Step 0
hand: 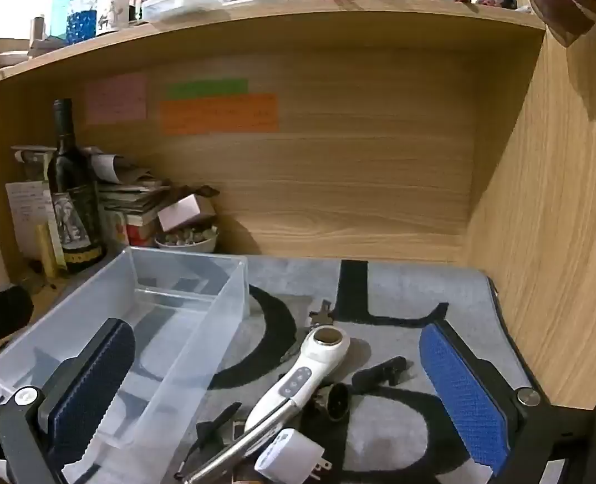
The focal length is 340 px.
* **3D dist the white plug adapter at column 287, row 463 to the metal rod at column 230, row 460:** 4.4 cm
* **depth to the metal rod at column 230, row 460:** 20.3 cm
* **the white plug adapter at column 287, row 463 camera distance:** 19.1 cm
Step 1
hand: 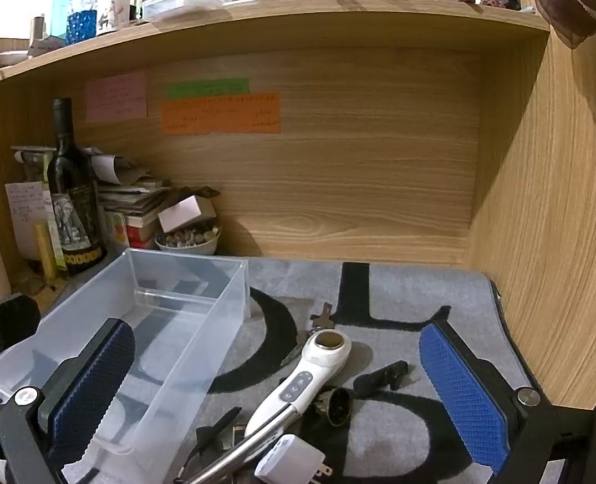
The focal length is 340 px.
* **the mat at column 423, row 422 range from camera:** 25.2 cm
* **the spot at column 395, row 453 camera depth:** 22.5 cm
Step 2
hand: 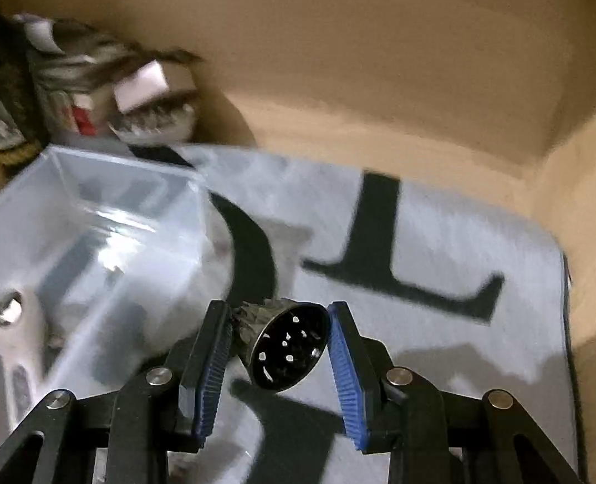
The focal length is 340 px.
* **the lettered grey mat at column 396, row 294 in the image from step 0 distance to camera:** 44.1 cm
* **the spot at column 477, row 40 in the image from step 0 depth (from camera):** 32.0 cm
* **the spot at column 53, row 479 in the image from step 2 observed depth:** 3.8 cm
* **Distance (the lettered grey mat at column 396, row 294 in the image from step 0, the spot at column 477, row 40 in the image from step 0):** 34.4 cm
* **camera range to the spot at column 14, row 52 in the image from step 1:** 33.9 cm
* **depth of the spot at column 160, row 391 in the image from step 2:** 6.9 cm
